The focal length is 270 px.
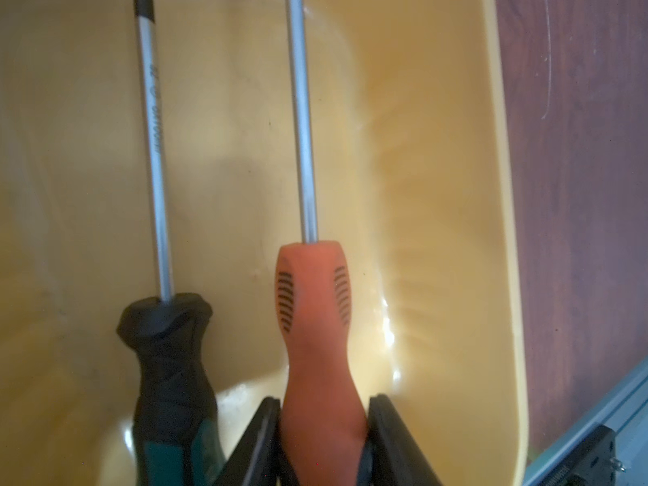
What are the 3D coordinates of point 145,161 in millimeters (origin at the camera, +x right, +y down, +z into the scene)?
(-65, -28, 100)

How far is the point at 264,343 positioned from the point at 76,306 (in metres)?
0.070

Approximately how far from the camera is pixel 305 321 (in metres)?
0.081

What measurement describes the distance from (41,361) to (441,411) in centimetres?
16.7

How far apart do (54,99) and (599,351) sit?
0.430m

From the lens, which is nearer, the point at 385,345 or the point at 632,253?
the point at 385,345

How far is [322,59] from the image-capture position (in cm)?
12.3

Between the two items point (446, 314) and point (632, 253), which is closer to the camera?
point (446, 314)

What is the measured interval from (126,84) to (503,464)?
0.654ft

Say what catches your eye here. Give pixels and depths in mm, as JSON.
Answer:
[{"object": "orange-handled screwdriver", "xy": [314, 319], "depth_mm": 81}, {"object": "black-and-teal screwdriver", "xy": [167, 349], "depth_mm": 90}]

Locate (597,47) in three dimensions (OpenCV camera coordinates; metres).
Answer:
(0.232, -0.155, 0.231)

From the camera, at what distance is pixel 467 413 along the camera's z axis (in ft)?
0.415

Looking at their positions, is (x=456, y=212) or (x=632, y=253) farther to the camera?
(x=632, y=253)

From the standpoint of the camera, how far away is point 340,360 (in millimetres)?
82

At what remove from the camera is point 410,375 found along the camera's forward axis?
15.0 cm

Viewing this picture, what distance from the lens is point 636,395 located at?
11.97 inches

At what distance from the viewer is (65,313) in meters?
0.095

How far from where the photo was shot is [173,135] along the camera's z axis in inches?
4.08
